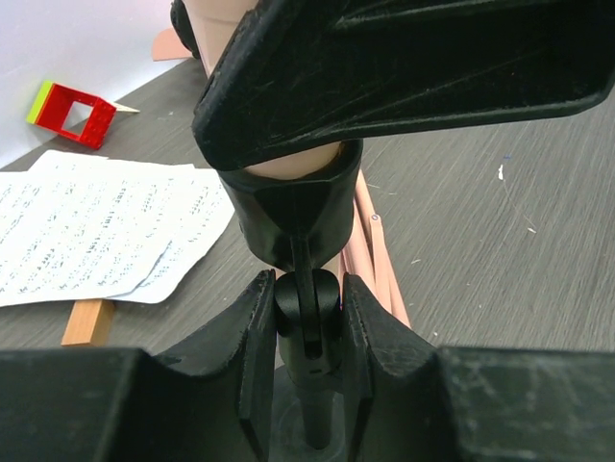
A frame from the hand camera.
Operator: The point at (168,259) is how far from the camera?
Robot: 0.410 meters.
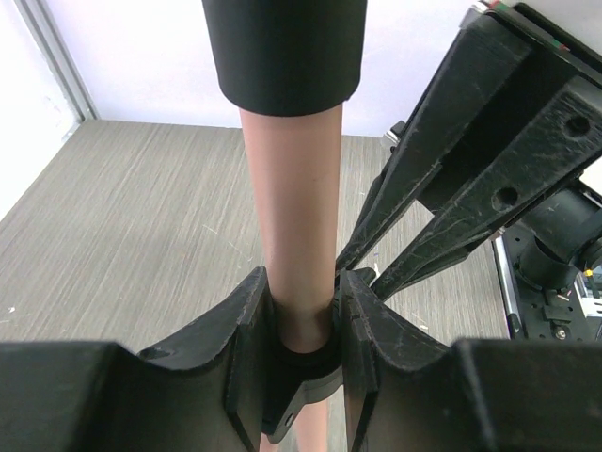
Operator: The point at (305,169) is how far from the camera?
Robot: 0.084 meters.
